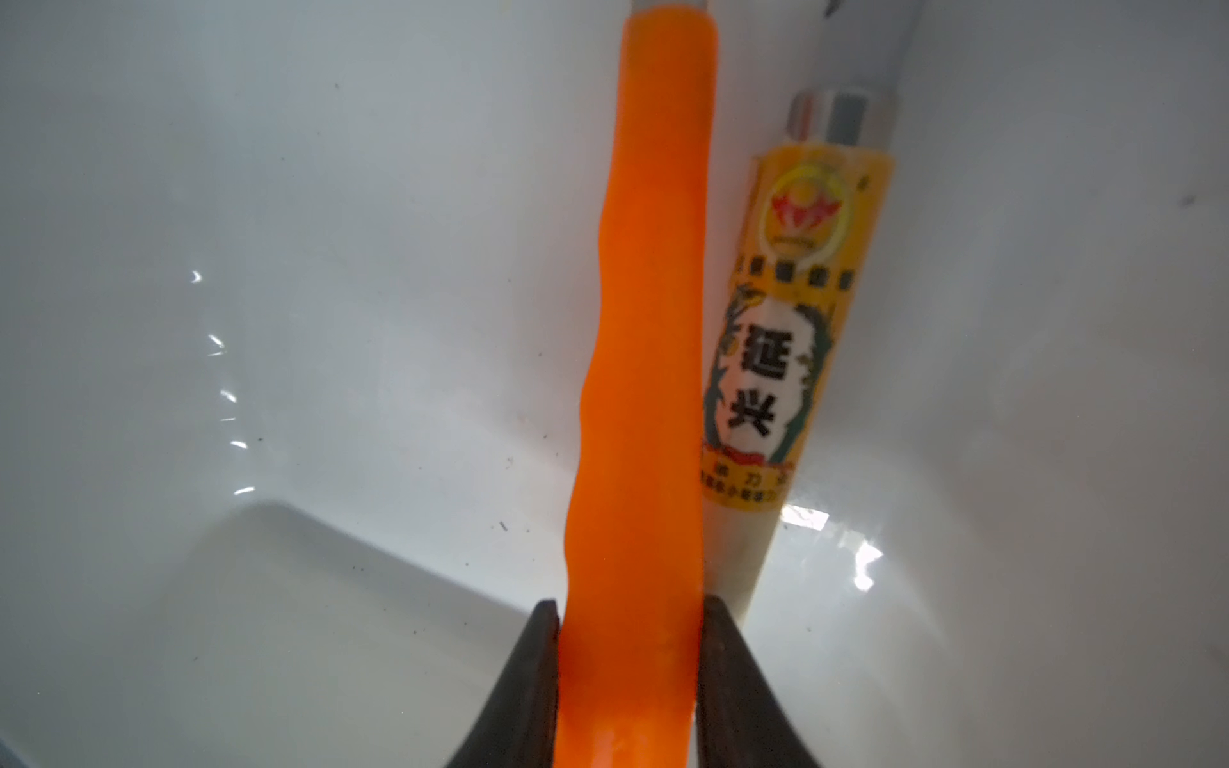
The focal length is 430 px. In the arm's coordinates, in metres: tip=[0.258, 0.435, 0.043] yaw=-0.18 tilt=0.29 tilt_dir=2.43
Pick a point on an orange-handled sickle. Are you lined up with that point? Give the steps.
Orange-handled sickle: at (629, 641)
Going straight down, the gripper lands at: (619, 627)
Gap right in the picture ≈ 0.006 m
Gap up in the picture ≈ 0.013 m (as if seen from straight overhead; perspective puts the point's pixel below the landing spot)
Picture right, in the arm's axes = (cos(yaw), sin(yaw)) = (cos(-0.18), sin(-0.18)) = (0.984, -0.179)
Picture up, in the arm's axes = (-sin(yaw), cos(yaw)) = (0.179, 0.984)
Move = gap right × picture right + gap up × picture up = 0.006 × (0.984, -0.179) + 0.013 × (0.179, 0.984) = (0.008, 0.012) m
Goal = tip + move = (0.258, 0.435) + (0.008, 0.012) = (0.266, 0.447) m
Distance to move = √(0.008² + 0.012²) = 0.014 m
Lined up (within 0.02 m)? 0.014 < 0.02, so yes
